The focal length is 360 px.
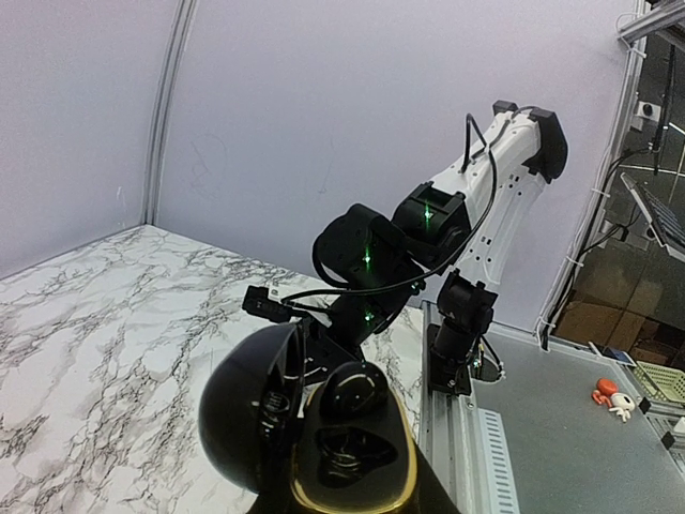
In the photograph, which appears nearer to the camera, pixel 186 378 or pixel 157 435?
pixel 157 435

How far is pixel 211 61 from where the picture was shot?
0.718 metres

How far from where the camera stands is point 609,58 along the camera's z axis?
1.783ft

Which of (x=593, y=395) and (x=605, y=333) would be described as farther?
(x=605, y=333)

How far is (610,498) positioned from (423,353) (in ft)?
1.252

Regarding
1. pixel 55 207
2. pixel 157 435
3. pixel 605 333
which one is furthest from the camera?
pixel 605 333

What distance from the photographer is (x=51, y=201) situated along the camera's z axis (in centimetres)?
53.2

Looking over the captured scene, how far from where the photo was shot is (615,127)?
0.579 m

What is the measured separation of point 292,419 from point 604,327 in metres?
3.045

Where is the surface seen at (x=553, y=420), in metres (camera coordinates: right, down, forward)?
(0.325, 0.247, 0.475)

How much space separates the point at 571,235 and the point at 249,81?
78.4 centimetres

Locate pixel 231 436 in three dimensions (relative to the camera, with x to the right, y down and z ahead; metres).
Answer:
(-0.025, 0.036, 0.068)

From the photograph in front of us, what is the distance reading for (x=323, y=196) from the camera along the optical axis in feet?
2.524

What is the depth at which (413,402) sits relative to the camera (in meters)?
0.464

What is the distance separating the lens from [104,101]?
58.2 cm

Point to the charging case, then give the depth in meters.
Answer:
(321, 429), 0.076 meters

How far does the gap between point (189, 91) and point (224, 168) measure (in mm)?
220

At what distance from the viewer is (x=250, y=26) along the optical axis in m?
0.678
